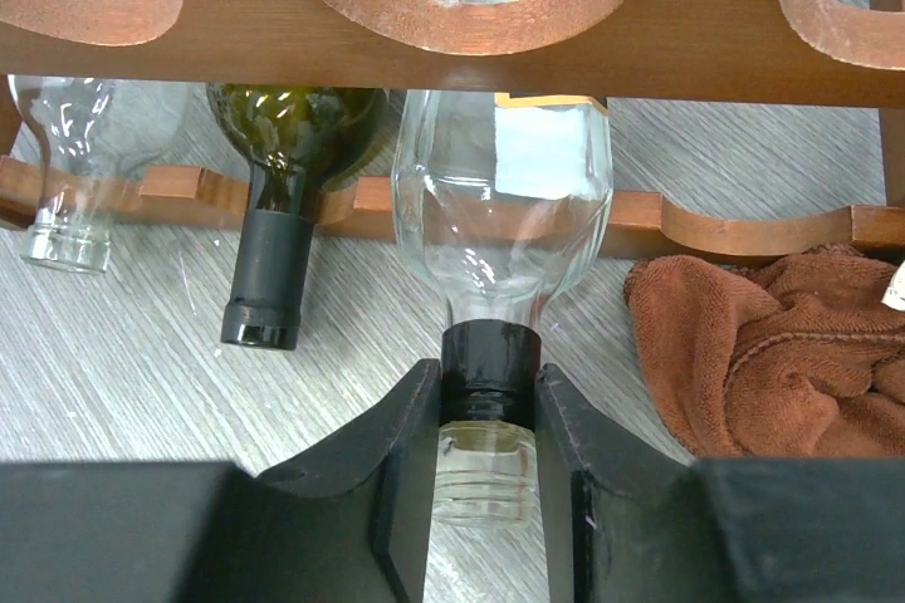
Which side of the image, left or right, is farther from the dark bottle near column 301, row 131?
right
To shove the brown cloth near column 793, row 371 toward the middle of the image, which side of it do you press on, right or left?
right
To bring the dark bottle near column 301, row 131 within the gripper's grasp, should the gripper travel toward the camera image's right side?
no
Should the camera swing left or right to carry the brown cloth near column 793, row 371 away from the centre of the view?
left
